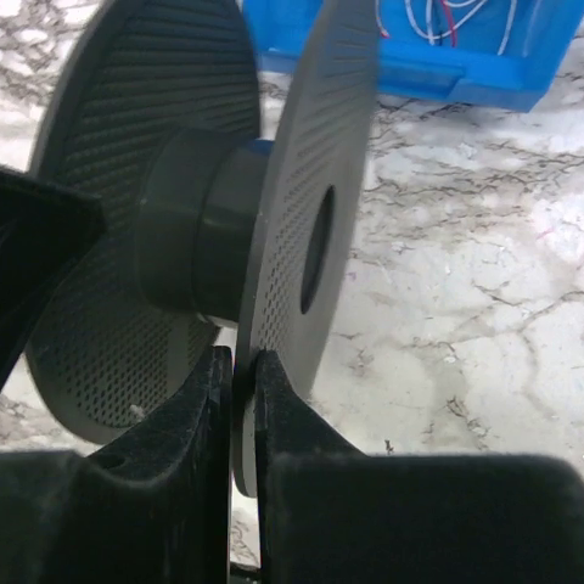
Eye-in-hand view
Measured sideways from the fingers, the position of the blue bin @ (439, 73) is 3.6 inches to the right.
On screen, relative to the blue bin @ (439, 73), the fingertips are lower.
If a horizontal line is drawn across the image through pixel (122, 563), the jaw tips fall above it.
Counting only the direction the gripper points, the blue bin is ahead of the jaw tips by 6.7 inches.
